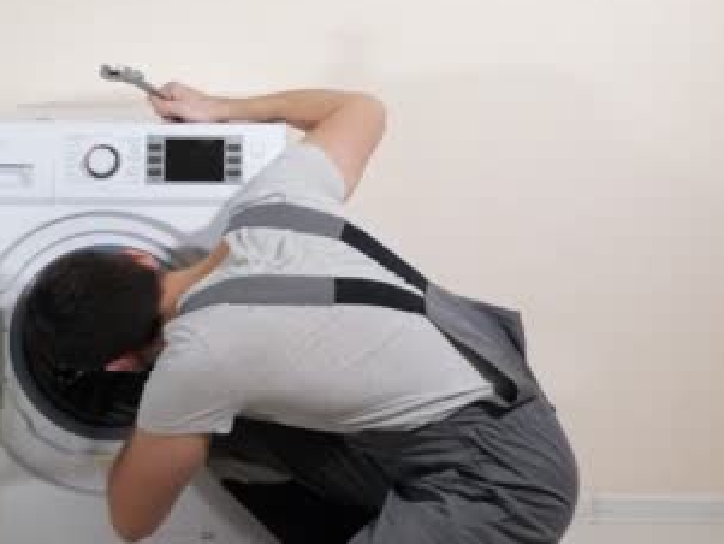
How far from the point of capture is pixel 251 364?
1747 mm

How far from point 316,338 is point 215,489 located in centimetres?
61

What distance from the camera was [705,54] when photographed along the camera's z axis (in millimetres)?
2835

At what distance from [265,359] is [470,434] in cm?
35

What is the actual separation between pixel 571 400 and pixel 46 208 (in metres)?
1.30

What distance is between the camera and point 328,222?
1871 mm

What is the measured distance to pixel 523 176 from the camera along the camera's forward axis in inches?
113

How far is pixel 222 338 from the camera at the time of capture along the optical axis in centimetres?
173

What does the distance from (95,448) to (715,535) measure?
1.39 metres

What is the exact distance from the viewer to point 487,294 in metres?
2.89

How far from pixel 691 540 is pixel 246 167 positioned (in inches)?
51.5

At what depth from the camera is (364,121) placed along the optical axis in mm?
2090

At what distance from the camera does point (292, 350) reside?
5.79ft

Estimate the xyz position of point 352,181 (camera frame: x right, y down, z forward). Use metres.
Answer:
(-0.02, -0.14, 2.04)

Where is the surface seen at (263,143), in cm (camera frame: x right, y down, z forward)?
(-17, -22, 222)

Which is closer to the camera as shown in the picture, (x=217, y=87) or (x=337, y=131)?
(x=337, y=131)

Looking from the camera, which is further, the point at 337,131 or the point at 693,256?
the point at 693,256

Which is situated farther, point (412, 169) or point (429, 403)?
point (412, 169)

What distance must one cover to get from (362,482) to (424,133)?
39.5 inches

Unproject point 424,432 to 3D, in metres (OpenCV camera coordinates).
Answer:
(0.09, 0.23, 1.90)

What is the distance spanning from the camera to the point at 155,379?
174 centimetres
